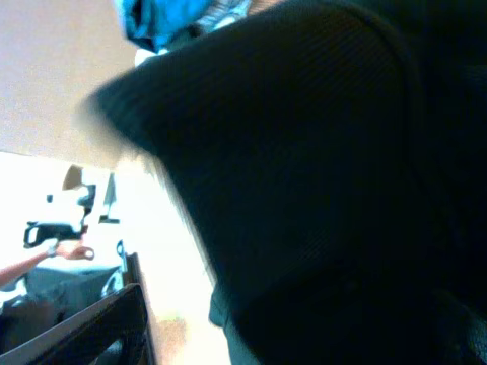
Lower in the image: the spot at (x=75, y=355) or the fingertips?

the spot at (x=75, y=355)

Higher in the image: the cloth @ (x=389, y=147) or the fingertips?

the cloth @ (x=389, y=147)

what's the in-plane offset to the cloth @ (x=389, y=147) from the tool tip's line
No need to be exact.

right: 2 centimeters; up: 4 centimeters

